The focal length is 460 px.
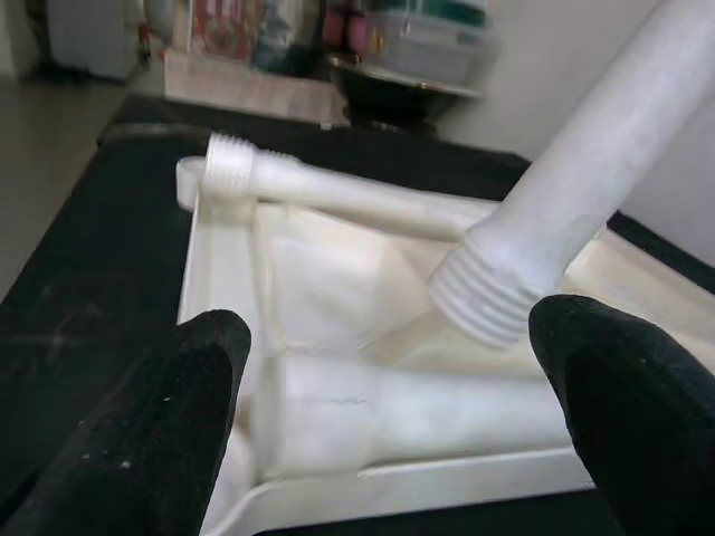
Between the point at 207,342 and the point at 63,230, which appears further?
the point at 63,230

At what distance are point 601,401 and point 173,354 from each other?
70 millimetres

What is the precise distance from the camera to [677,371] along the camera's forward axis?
66 millimetres

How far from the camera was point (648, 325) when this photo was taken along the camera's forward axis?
7.7 centimetres

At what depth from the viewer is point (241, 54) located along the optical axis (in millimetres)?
1115

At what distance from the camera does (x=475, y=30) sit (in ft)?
3.128

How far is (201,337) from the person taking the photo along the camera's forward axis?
3.12 inches

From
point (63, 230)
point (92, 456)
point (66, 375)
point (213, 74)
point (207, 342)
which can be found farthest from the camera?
point (213, 74)

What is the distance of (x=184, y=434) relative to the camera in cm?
6.7

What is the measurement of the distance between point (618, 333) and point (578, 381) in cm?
1.2

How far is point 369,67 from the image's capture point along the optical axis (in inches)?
38.36

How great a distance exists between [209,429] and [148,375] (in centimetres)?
1.5

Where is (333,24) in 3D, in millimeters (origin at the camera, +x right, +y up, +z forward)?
(-71, 564, 1043)

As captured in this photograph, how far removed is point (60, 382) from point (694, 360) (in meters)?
0.211

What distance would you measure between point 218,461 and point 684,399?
7.6 centimetres

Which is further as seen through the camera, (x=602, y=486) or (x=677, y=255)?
(x=677, y=255)

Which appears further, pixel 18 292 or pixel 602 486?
pixel 18 292

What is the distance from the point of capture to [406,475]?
14.3 cm

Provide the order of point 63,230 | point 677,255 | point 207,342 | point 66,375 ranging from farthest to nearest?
point 677,255
point 63,230
point 66,375
point 207,342

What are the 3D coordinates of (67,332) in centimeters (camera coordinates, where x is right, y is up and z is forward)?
(-13.7, -2.9, 20.8)

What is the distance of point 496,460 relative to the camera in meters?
0.150

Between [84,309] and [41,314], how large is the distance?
0.68 inches

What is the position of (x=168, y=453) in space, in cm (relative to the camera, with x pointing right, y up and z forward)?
(-2.7, -2.6, 6.2)
